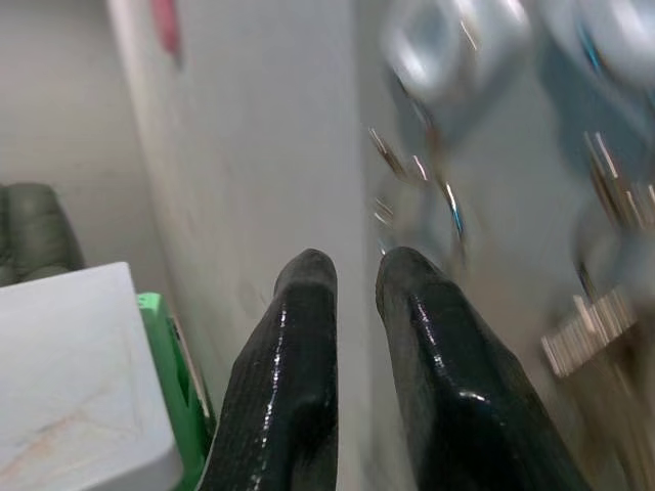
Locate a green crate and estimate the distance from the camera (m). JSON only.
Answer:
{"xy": [169, 348], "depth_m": 1.035}

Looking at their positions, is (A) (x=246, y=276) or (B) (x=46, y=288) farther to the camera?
(B) (x=46, y=288)

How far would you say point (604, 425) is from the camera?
95 millimetres

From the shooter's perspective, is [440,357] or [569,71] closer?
[440,357]

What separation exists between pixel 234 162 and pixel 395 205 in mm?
271

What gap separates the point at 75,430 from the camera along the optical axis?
0.448 metres

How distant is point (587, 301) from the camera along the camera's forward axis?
0.308 ft

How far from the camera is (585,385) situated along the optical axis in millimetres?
97

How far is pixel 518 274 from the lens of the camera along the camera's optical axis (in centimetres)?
11.1

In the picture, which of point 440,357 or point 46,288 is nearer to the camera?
point 440,357

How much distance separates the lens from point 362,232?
0.630 ft

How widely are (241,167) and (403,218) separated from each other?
257 mm

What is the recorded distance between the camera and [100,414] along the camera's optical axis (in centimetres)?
46.9

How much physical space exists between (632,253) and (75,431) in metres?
0.528

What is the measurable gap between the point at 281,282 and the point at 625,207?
0.234 feet

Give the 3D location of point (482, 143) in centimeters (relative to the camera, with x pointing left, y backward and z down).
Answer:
(-4.3, -11.6, -2.8)

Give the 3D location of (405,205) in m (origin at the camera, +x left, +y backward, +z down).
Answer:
(-0.029, -0.153, -0.015)

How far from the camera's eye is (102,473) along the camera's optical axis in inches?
15.34
